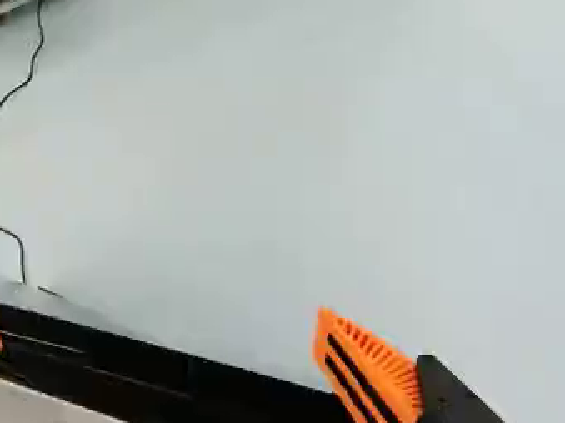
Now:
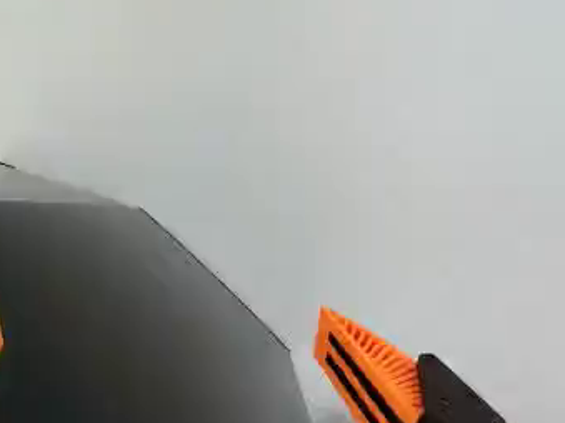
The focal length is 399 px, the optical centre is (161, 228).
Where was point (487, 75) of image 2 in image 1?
[488, 251]
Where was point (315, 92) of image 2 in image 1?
[336, 254]
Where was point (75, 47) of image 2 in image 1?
[130, 202]
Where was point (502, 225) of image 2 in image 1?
[527, 391]
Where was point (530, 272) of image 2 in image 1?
out of view
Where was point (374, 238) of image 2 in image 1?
hidden
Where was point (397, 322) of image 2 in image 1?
out of view
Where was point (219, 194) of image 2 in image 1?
[249, 338]
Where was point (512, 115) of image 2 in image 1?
[517, 287]
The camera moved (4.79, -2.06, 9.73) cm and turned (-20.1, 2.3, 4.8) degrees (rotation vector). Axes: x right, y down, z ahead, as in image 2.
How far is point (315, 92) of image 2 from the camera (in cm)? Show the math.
In image 1: (336, 254)
Lens distortion: small
With the camera's turn undone = (336, 254) rotated by (20.1, -2.3, -4.8) degrees = (320, 97)
Shift in x = 320 - 315 = 5 px, too small to triangulate
Depth by eye ~ 83.6 cm
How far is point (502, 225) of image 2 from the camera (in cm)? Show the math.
In image 1: (527, 391)
Lens distortion: too large to triangulate
Depth by eye ~ 76.4 cm
